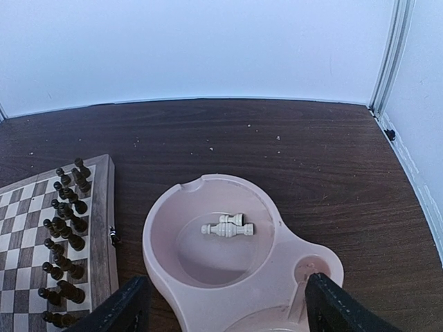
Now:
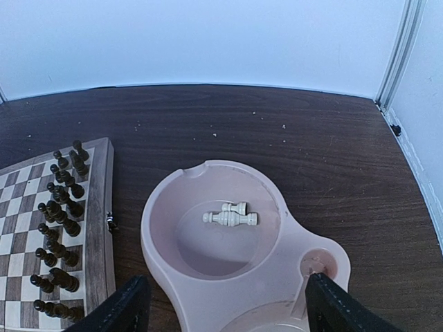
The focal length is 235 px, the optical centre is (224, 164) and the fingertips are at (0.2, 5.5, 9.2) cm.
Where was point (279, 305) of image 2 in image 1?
[276, 310]
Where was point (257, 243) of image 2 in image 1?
[253, 252]
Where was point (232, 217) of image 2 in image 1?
[229, 228]
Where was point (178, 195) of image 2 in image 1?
[177, 209]
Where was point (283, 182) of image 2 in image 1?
[278, 192]
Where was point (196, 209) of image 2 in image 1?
[195, 222]
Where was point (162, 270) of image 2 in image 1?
[163, 280]
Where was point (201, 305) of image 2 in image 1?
[201, 312]
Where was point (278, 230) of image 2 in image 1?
[273, 239]
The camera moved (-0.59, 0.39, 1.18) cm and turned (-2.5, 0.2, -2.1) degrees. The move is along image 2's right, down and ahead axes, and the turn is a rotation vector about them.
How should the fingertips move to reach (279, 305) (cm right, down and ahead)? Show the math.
Same point in image 1: (276, 310)
Lens distortion: too large to triangulate
Depth: about 15.6 cm
Right of the camera: about 4.3 cm
Down from the camera: about 10.9 cm
From the fingertips = (right, down, depth) - fingertips = (4.3, 10.9, 15.6) - (0.2, 5.5, 9.2) = (4.1, 5.4, 6.4) cm
Would the fingertips close on that exact spot? no
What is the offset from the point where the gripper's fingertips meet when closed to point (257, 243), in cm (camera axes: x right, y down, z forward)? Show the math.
Same point in image 1: (253, 252)
Lens distortion: small
With the camera's turn undone = (253, 252) rotated by (2.5, -0.2, 2.1) degrees = (249, 241)
Disparity in x = 249 - 257 = -8 px, too small to triangulate
Depth: about 23.5 cm
Right of the camera: about 3.4 cm
Down from the camera: about 8.3 cm
From the fingertips = (right, down, depth) - fingertips = (3.4, 8.3, 23.5) - (0.2, 5.5, 9.2) = (3.2, 2.8, 14.3) cm
Would the fingertips close on that exact spot? no
